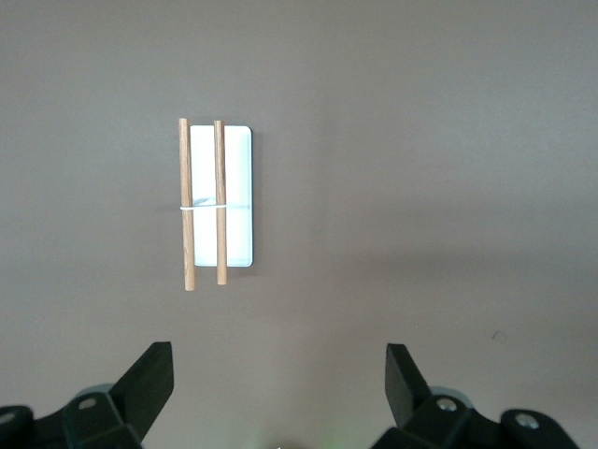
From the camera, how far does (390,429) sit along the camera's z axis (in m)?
0.087

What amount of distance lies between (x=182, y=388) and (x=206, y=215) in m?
0.343

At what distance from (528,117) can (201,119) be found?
0.548m

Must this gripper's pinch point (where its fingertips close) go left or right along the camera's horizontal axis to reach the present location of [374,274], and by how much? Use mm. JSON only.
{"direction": "right", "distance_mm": 139}

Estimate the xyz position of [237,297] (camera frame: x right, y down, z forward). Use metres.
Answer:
(-0.116, 0.126, 0.657)

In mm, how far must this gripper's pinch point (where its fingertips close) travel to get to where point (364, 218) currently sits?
488

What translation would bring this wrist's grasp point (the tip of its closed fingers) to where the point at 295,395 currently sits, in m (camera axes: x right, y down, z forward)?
(-0.001, 0.255, 0.522)

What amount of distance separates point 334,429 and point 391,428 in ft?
2.299

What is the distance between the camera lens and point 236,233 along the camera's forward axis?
2.070 feet

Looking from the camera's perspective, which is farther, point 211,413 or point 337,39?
point 211,413

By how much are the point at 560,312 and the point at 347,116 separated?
0.523m

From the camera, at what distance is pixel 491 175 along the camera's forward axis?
2.019 ft

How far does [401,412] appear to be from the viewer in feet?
0.420

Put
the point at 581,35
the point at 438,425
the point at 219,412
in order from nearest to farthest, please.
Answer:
the point at 438,425 → the point at 581,35 → the point at 219,412

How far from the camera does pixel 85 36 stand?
0.590m

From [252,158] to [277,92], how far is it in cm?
11.6

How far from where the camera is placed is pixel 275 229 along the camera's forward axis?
2.086 feet

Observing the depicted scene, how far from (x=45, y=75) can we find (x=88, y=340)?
18.59 inches

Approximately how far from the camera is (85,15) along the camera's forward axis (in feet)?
1.920

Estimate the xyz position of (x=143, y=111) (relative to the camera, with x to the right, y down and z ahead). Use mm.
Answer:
(-267, -197, 607)

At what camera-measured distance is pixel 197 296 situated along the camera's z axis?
658 millimetres

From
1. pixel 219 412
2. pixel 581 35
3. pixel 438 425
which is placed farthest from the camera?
pixel 219 412

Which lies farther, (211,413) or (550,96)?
(211,413)

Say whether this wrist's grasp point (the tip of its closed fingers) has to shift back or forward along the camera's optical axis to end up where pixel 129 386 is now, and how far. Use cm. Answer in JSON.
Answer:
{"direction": "back", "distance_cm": 4.9}

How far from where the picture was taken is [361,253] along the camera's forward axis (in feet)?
2.101

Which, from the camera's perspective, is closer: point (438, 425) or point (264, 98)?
point (438, 425)

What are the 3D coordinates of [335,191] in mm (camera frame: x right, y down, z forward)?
(58, -64, 624)
